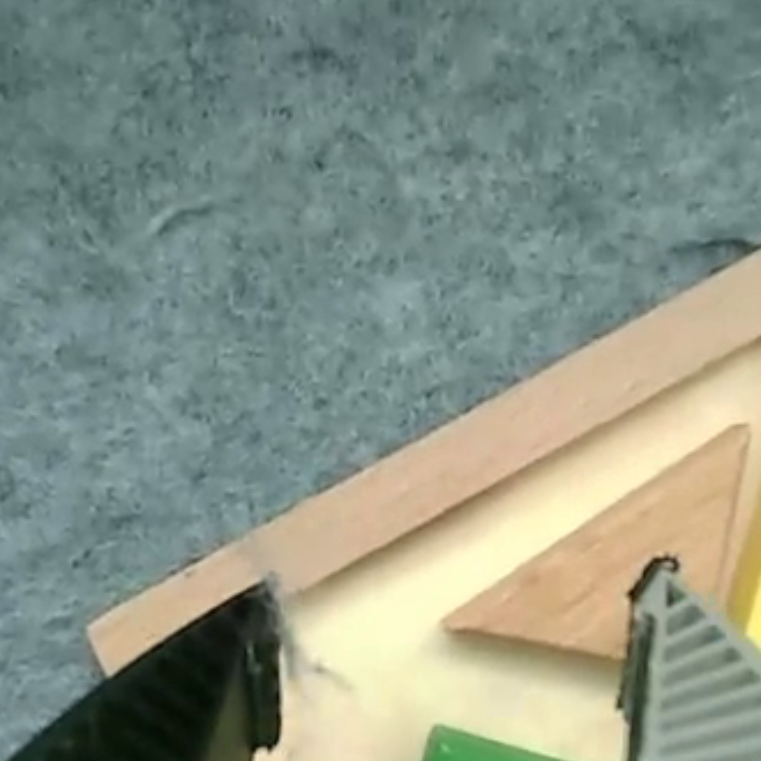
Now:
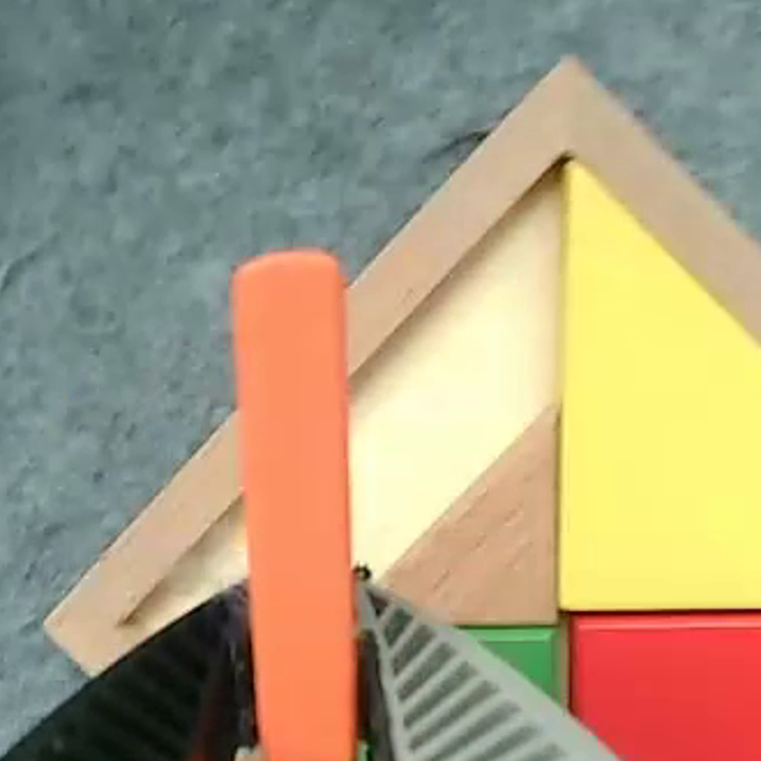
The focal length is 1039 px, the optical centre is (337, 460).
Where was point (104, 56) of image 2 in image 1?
[361, 21]
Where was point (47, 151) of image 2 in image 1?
[257, 103]
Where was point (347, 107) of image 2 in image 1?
[604, 167]
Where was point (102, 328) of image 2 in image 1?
[259, 313]
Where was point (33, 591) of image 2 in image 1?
[76, 583]
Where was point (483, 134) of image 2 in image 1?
[747, 243]
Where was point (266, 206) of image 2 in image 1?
[483, 241]
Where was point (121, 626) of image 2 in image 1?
hidden
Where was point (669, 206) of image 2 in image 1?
out of view
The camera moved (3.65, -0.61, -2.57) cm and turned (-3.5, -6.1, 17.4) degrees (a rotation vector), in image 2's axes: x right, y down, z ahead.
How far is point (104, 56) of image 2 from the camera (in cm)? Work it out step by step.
In image 1: (361, 21)
Lens distortion: small
Corrected for the turn = (361, 21) rotated by (3.5, 6.1, -17.4) degrees = (326, -59)
Shift in x = 326 - 104 = 222 px
Pixels from centre = 326 - 337 = -11 px
Depth = (focal length * move right - pixels from centre * move ahead) / shift = (1039 * 3.65 - (-11) * (-2.57)) / 222 = (3792.35 - 28.27) / 222 = 3764.08 / 222 = 17.0 cm
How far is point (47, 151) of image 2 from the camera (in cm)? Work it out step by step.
In image 1: (257, 103)
Lens distortion: small
Corrected for the turn = (257, 103) rotated by (3.5, 6.1, -17.4) degrees = (251, 59)
Shift in x = 251 - 47 = 204 px
Pixels from centre = 251 - 337 = -86 px
Depth = (focal length * move right - pixels from centre * move ahead) / shift = (1039 * 3.65 - (-86) * (-2.57)) / 204 = (3792.35 - 221.02) / 204 = 3571.33 / 204 = 17.5 cm
